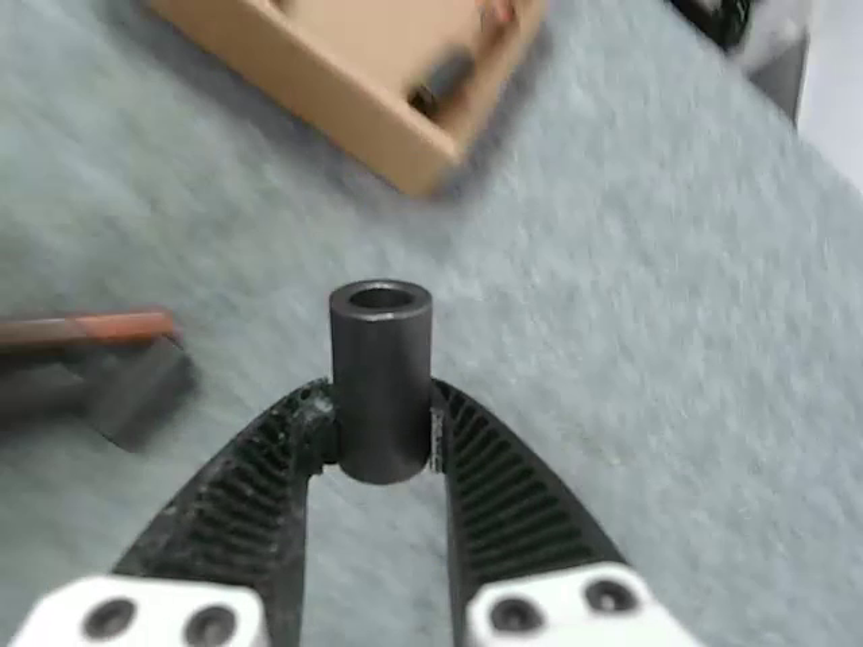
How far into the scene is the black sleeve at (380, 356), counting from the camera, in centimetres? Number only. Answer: 10.9
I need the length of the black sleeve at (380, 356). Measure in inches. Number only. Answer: 1.6
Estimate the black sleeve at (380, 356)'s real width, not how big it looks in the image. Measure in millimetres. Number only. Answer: 19
